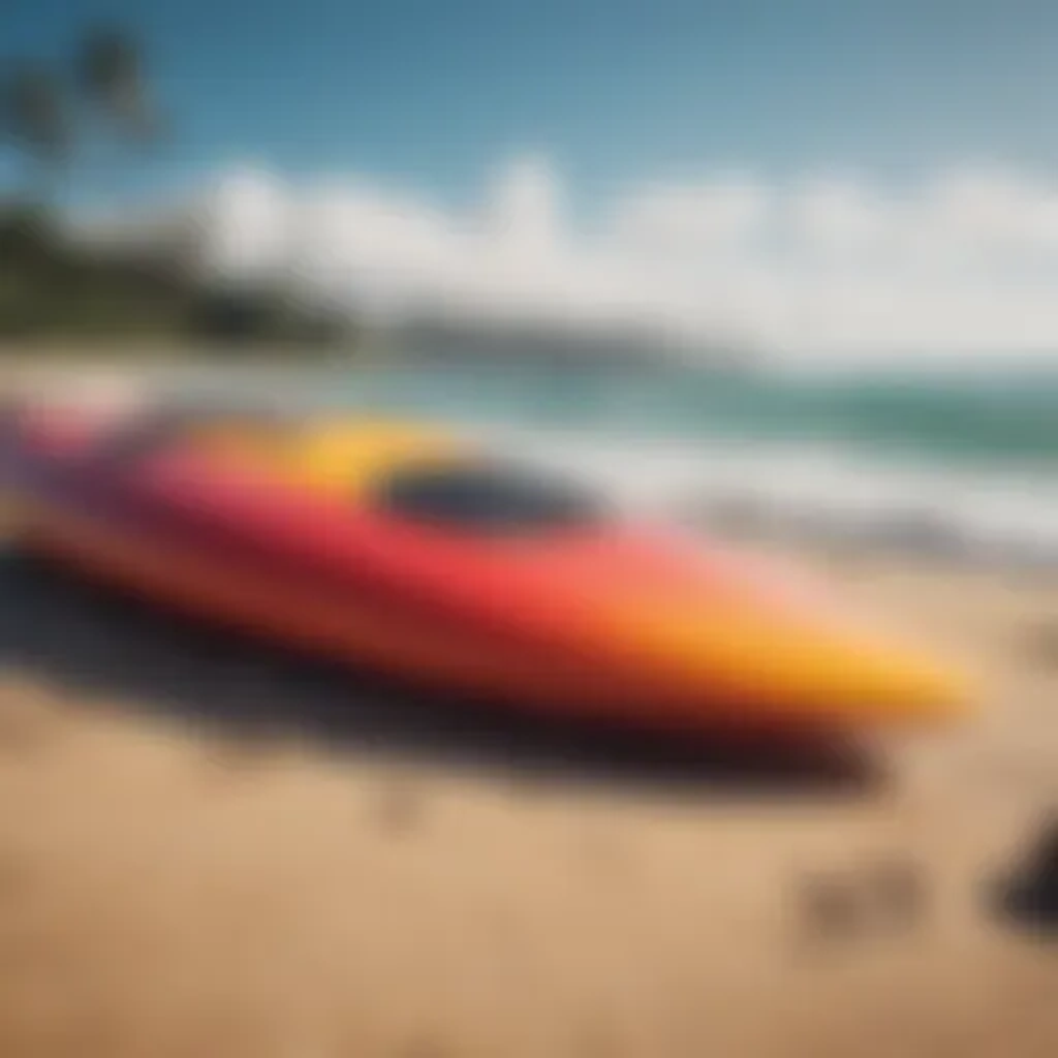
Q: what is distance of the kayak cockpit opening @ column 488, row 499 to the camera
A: ~454.8 cm
